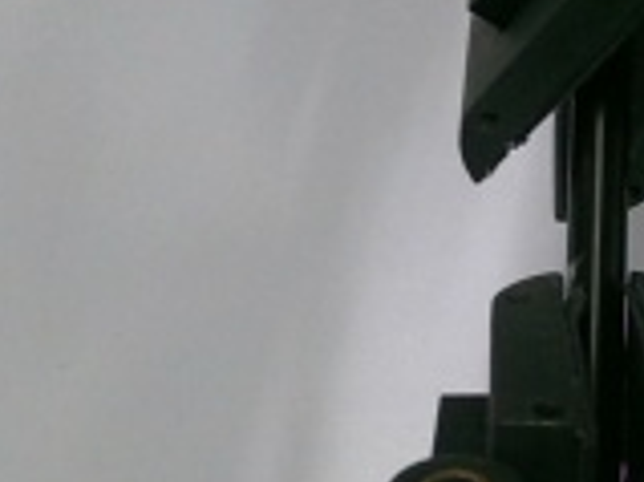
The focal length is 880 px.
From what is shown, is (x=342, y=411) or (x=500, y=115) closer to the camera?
(x=500, y=115)

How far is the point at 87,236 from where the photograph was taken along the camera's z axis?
18.7cm

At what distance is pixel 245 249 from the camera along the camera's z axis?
183 mm

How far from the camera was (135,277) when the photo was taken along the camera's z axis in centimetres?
18.5

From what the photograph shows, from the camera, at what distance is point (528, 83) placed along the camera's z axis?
97 millimetres

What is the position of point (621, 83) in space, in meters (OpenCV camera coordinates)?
(0.036, -0.019, 0.102)

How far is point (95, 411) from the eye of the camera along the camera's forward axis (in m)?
0.180

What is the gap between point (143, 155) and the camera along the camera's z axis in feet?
0.622

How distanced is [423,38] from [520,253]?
50 mm

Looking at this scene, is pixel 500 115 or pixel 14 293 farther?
pixel 14 293

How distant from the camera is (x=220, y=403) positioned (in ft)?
0.582

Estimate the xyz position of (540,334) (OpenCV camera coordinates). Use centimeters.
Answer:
(2.2, 0.9, 8.6)

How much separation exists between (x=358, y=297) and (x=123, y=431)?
5.2 cm

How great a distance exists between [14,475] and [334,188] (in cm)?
8.2

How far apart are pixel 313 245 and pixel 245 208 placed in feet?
0.051

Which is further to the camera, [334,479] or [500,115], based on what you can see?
[334,479]

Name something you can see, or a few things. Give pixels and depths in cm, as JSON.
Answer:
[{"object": "thin black rod", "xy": [593, 220], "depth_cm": 9.1}]

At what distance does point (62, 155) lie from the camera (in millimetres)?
191
